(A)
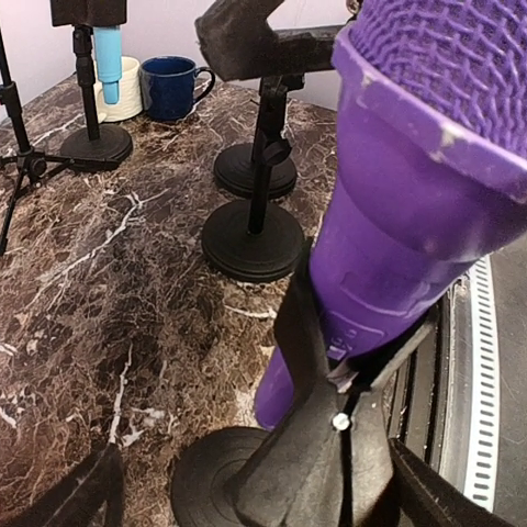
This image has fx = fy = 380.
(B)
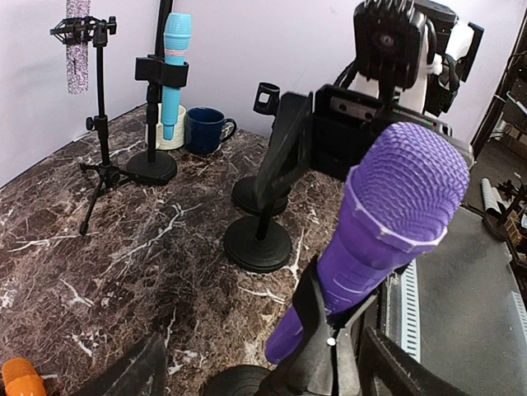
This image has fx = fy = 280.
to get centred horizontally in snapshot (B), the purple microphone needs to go left.
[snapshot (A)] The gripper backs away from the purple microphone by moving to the left.
